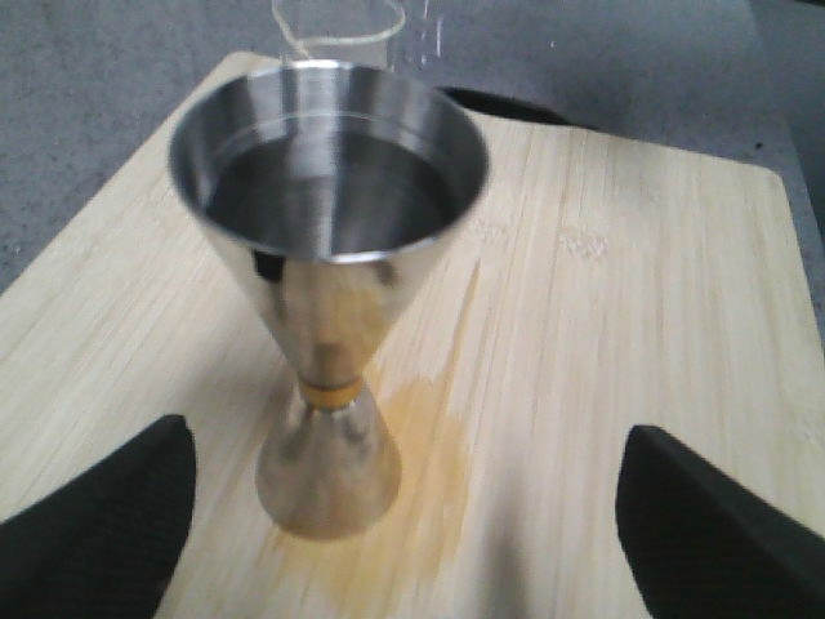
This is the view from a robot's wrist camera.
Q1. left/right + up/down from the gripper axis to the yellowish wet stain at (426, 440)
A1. Right by 1 centimeter, down by 4 centimeters

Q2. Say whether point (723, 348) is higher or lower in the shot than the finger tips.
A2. Higher

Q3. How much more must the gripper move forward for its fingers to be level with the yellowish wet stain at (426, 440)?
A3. ~7 centimeters

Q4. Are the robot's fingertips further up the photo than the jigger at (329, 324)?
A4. No

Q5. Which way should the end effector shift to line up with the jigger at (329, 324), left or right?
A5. Left

